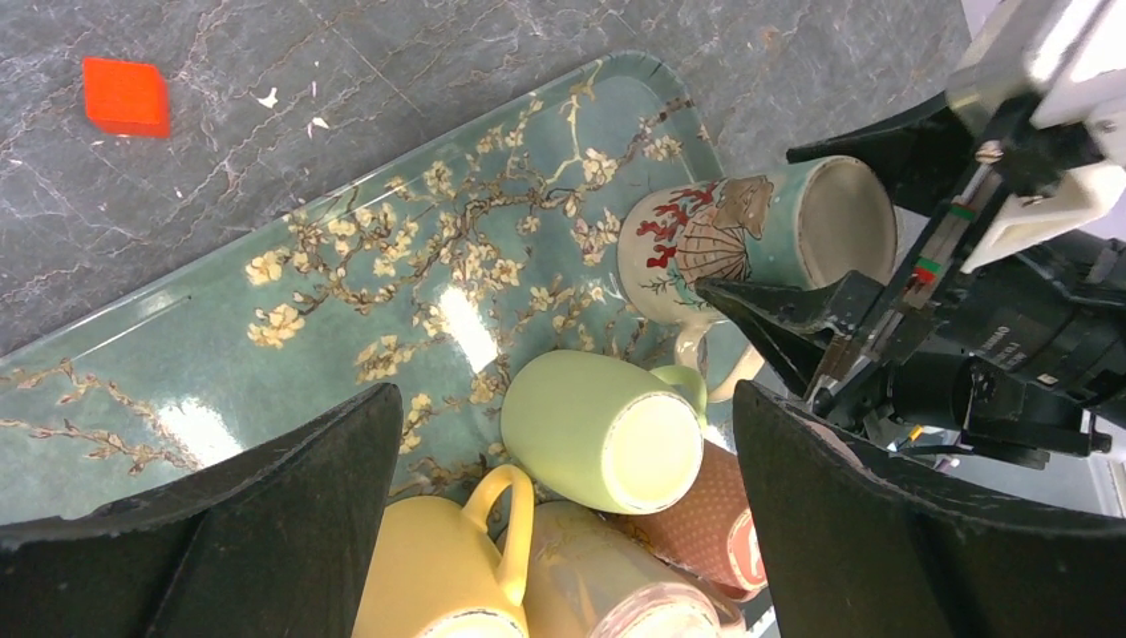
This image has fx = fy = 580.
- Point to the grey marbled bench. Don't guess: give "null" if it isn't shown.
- <438, 53>
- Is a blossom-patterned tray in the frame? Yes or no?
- yes
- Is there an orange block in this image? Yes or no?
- yes
